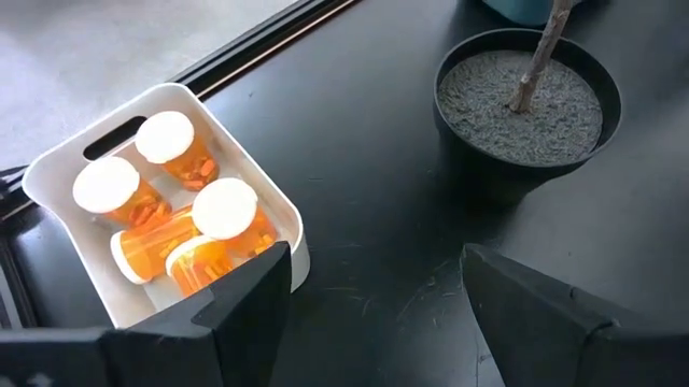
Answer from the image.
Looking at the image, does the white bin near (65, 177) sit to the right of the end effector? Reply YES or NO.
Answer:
NO
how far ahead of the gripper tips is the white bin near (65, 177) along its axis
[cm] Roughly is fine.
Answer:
17 centimetres
